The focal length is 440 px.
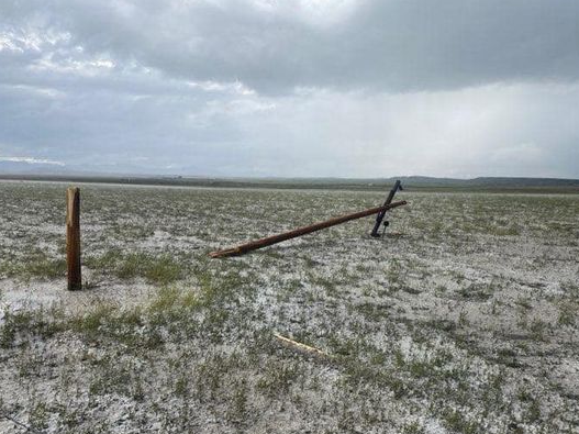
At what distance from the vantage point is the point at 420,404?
5616mm

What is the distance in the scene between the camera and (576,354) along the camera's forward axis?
750 cm

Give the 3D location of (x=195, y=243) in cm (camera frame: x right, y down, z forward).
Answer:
(-381, 108, 1778)

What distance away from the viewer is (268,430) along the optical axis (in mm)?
4962

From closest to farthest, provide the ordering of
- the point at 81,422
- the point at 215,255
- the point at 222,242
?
the point at 81,422
the point at 215,255
the point at 222,242

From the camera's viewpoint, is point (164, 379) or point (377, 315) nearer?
point (164, 379)

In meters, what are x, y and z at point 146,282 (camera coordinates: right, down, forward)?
(-3.58, 1.66, 11.07)

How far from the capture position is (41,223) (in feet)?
72.6

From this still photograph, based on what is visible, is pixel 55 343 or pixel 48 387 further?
pixel 55 343

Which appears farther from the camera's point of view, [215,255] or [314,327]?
[215,255]

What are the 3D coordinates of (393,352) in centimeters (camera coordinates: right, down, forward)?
(176, 228, 726)

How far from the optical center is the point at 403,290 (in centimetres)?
1134

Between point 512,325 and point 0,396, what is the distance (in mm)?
8912

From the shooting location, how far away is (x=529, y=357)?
287 inches

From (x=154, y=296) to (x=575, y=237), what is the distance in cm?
2166

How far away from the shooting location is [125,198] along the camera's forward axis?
157ft

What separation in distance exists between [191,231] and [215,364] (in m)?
15.4

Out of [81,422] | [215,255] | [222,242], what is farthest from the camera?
[222,242]

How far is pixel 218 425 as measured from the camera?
4.99 meters

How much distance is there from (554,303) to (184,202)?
122ft

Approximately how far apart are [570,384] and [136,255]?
12209 millimetres

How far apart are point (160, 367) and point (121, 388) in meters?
0.72

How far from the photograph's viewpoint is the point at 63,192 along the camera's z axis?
53.4m
